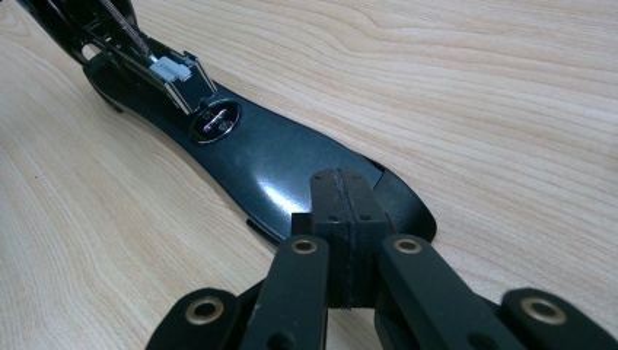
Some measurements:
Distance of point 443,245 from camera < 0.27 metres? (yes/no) Yes
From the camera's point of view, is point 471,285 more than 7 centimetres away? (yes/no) Yes
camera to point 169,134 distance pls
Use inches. 6.2 inches
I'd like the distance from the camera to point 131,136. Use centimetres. 18.5 centimetres
